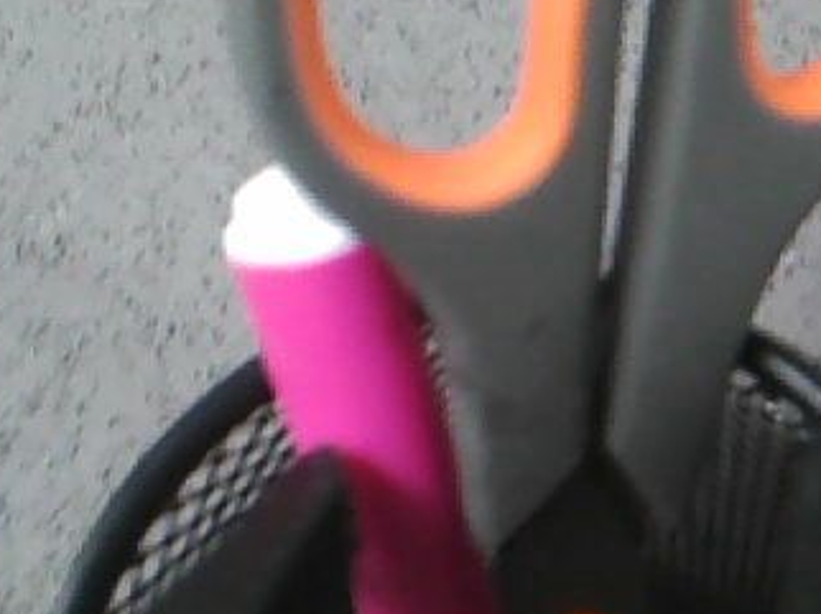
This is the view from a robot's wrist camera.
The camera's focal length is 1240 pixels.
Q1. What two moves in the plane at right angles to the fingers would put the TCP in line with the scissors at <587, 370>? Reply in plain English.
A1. The end effector points straight at the scissors at <587, 370> after shifting 0.0 cm left and 2.1 cm up.

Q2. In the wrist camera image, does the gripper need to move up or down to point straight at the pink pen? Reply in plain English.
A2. In the wrist camera frame, the gripper points at the pink pen by going up.

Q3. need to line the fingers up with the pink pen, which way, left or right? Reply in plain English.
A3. The pink pen lies to the gripper's left.

